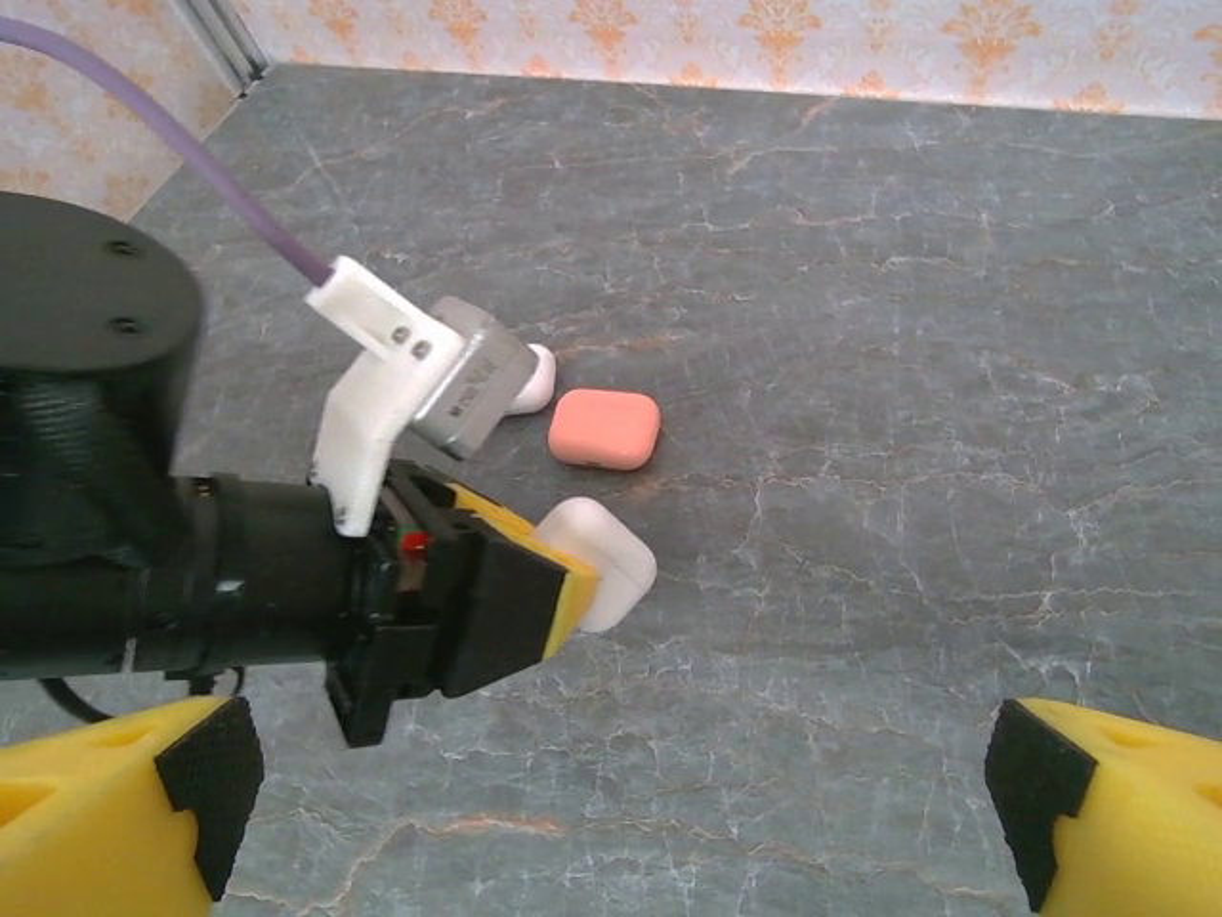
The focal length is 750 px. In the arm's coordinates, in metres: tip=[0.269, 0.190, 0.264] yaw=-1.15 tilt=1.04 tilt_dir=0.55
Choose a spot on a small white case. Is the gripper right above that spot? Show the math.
Small white case: at (583, 530)
Where the gripper would land: (758, 870)
Offset right in the image ≈ -0.049 m
Offset up in the image ≈ 0.110 m
Image right, in the arm's axes = (cos(yaw), sin(yaw)) = (cos(-1.15), sin(-1.15)) = (0.408, -0.913)
Image up, in the arm's axes = (-sin(yaw), cos(yaw)) = (0.913, 0.408)
Move = offset right · image right + offset up · image up = -0.049 · (0.408, -0.913) + 0.110 · (0.913, 0.408) = (0.080, 0.090) m
New position = tip + move = (0.269, 0.190) + (0.080, 0.090) = (0.349, 0.280) m
Length of the move = √(0.080² + 0.090²) = 0.120 m
Lined up (within 0.02 m)? 0.120 ≥ 0.02, so no
